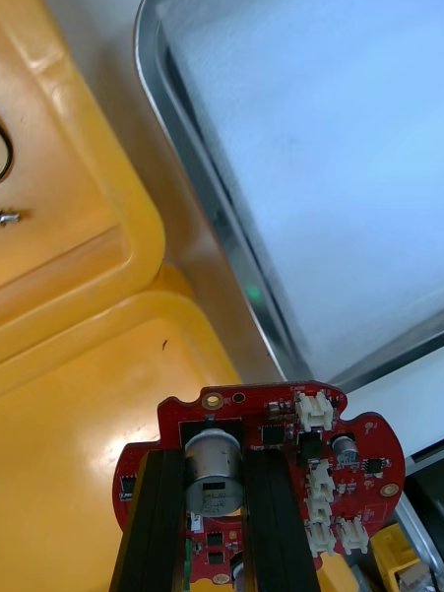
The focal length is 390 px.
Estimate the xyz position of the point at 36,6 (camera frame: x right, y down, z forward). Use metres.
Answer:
(-0.063, -0.098, 0.125)

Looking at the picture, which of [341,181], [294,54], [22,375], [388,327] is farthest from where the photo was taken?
[388,327]

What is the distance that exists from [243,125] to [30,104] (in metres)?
0.112

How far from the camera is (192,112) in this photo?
19.8cm

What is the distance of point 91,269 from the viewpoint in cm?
17.7

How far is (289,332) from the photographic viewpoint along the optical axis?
0.879 ft

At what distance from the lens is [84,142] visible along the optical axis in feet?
0.472

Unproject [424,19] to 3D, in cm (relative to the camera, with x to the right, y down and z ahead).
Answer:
(11.1, -15.2, 20.5)

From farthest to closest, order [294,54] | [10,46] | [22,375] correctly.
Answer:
[294,54] > [22,375] > [10,46]

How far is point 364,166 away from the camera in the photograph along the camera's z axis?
232 millimetres

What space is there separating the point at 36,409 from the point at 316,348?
0.198 m

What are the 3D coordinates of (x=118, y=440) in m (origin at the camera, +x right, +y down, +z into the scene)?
(-0.076, 0.105, 0.285)

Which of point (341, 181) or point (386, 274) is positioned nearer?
point (341, 181)

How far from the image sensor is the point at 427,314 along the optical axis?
0.280 m

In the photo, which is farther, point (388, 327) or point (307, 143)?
point (388, 327)

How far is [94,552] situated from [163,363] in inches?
7.41

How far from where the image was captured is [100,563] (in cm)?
33.2

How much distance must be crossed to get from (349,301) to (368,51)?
15.2 cm

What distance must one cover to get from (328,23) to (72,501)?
14.30 inches

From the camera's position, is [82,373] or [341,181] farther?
[82,373]

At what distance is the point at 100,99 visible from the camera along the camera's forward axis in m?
0.198

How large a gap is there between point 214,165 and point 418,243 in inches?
5.88

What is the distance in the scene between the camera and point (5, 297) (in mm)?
217
